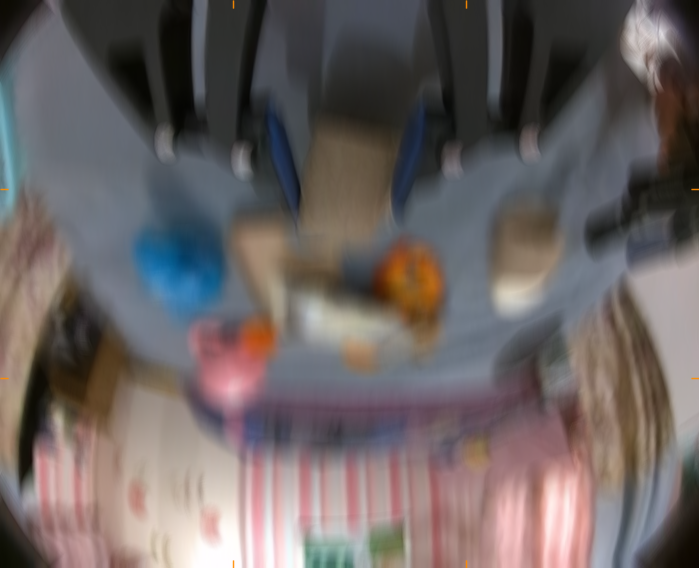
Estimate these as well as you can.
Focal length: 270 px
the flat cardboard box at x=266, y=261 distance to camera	19 cm
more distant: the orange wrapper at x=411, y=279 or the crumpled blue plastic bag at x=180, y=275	the orange wrapper
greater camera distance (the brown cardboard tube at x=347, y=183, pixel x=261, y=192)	pixel x=261, y=192
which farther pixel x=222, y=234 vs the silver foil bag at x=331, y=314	the silver foil bag at x=331, y=314
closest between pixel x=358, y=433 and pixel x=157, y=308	pixel x=157, y=308
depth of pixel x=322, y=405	109 cm
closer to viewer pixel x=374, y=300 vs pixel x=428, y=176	pixel x=428, y=176
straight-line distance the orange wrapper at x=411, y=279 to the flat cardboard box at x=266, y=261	11 cm
